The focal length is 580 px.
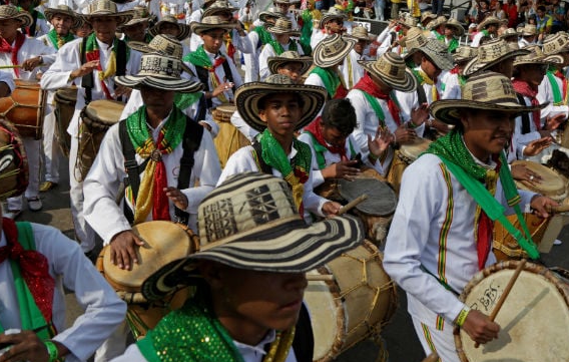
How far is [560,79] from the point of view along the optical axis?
7826mm

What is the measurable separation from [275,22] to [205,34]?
3685 millimetres

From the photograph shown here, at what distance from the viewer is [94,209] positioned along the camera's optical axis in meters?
3.50

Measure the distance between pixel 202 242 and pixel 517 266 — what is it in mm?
1568

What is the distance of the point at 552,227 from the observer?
4.79 meters

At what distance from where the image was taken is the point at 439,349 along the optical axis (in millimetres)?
2941

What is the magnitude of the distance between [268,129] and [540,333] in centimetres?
206

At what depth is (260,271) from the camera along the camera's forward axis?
65.8 inches

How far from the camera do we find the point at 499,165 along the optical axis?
315cm

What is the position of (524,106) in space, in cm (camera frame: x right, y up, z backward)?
(116, 36, -278)

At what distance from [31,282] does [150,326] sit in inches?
35.3

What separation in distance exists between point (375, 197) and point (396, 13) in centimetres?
1874

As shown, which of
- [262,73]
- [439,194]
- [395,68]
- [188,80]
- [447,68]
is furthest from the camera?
[262,73]

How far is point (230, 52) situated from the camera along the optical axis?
1056 centimetres

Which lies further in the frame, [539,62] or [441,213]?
[539,62]

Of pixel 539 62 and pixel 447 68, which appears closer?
pixel 539 62

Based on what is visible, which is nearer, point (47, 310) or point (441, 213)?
point (47, 310)

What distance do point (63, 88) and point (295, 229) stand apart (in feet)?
16.5

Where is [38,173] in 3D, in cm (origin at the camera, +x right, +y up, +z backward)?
(-281, 8, -663)

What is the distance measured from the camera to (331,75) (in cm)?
772

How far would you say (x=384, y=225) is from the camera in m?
4.27

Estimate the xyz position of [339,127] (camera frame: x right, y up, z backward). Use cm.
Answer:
(44, 43, -469)

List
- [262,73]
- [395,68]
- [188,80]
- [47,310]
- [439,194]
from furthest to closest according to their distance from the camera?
[262,73] → [395,68] → [188,80] → [439,194] → [47,310]
